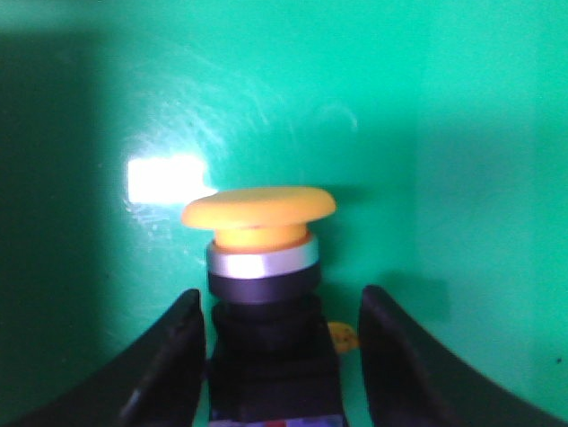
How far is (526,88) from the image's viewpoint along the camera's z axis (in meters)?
0.139

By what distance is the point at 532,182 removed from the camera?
5.55 inches

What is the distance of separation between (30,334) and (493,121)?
156 millimetres

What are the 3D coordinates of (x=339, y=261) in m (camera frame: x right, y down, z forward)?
(0.017, 0.015, 0.139)

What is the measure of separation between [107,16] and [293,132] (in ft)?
0.212

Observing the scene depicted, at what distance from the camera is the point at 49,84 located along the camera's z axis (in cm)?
13.0

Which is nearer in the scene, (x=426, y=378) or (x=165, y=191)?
(x=426, y=378)

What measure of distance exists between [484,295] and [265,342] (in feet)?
0.257

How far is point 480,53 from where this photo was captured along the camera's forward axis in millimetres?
137

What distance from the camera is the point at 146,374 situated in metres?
0.075

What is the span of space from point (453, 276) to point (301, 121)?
0.068m

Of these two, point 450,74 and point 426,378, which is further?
point 450,74

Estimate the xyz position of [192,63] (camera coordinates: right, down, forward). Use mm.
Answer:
(-28, -45, 133)

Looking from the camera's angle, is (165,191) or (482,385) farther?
(165,191)

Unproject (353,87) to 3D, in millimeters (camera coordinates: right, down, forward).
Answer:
(21, -39, 135)

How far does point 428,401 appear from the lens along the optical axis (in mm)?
72

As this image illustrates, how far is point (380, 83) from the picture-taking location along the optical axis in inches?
5.35

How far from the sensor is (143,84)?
5.20 inches

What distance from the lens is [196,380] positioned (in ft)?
0.242

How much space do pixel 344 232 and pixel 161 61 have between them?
7.6 centimetres
